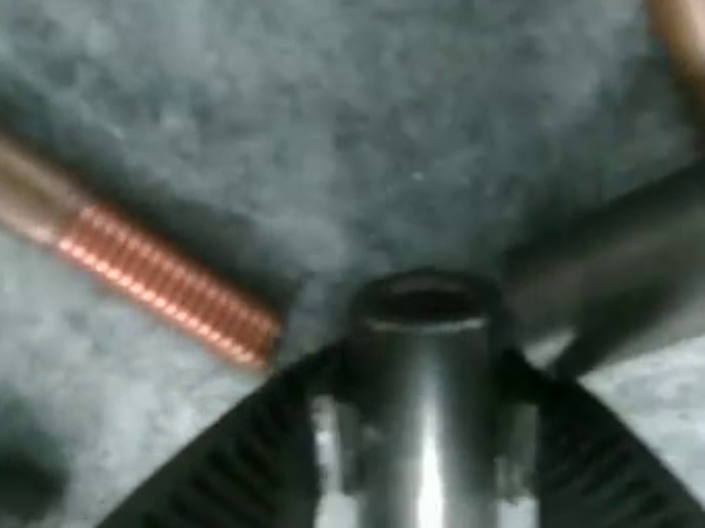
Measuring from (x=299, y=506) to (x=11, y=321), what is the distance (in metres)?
0.040

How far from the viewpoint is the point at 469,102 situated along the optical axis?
10.0cm

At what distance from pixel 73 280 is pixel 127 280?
0.42 inches

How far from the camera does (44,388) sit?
0.118 m

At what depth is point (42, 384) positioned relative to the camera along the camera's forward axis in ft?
0.385

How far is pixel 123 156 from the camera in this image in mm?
105

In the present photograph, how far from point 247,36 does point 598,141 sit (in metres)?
0.040

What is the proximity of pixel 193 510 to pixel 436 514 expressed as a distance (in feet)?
0.095

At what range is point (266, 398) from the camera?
0.112m

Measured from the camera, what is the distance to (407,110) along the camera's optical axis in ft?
0.331

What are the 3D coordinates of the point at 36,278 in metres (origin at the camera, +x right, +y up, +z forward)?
(-0.036, -0.001, 0.112)

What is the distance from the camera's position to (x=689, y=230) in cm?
9.3

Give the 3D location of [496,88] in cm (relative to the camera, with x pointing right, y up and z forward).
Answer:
(1.6, 1.9, 9.9)

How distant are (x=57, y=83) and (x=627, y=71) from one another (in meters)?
0.061

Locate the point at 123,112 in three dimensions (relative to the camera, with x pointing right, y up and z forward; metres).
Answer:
(-0.024, 0.016, 0.103)

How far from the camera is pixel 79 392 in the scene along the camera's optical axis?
0.387 feet

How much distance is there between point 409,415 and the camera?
106 millimetres

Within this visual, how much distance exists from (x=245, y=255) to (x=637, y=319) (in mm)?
45
